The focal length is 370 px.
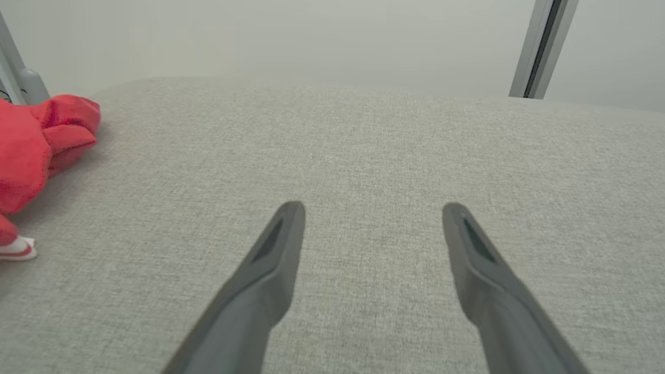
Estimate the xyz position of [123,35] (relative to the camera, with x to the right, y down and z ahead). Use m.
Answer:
(-0.391, -0.286, 0.734)

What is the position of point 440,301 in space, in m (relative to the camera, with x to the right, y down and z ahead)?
(0.053, 0.056, 0.172)

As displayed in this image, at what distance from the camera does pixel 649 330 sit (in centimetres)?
15.0

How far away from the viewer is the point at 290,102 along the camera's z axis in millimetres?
369

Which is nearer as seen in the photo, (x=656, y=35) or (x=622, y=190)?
(x=622, y=190)

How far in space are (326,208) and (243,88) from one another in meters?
0.232

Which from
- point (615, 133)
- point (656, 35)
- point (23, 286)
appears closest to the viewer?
point (23, 286)

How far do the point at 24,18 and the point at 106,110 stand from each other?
1.881 ft

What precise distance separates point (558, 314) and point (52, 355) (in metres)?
0.229

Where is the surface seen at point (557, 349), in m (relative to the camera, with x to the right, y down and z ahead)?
(0.038, 0.028, 0.057)

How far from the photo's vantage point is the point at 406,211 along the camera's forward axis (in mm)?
223

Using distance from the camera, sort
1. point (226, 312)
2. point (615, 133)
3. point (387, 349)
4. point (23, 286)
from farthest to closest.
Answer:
point (615, 133), point (23, 286), point (387, 349), point (226, 312)

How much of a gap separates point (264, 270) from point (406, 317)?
10.6cm

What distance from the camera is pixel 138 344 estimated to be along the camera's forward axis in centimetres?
16.9

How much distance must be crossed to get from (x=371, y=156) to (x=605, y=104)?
0.639 m

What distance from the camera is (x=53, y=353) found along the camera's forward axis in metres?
0.169

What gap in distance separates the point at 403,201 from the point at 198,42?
0.635 meters

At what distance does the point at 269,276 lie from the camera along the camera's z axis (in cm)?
8.2

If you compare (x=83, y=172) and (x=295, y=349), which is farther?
(x=83, y=172)

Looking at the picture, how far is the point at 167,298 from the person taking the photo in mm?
187

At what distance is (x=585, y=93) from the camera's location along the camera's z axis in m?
0.641

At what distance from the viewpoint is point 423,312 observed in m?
0.168

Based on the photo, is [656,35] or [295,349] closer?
[295,349]
